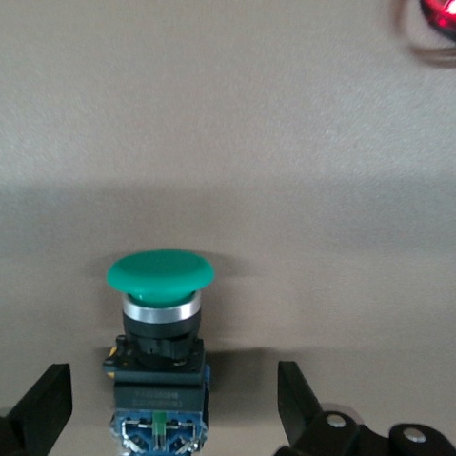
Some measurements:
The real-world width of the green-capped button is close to 1.5 inches.
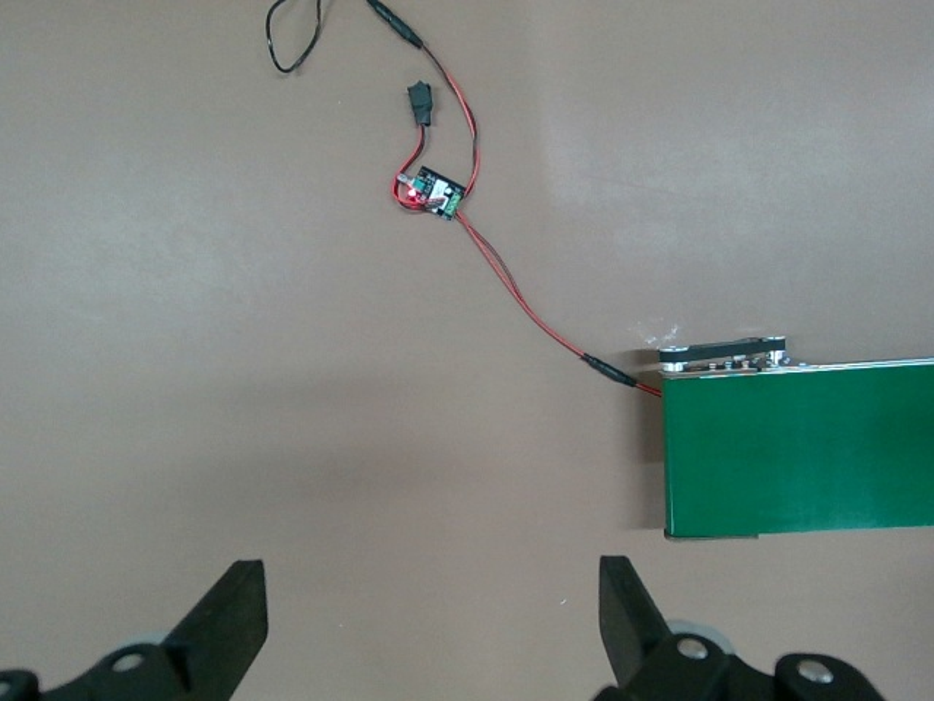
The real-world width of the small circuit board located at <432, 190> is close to 1.4 inches.
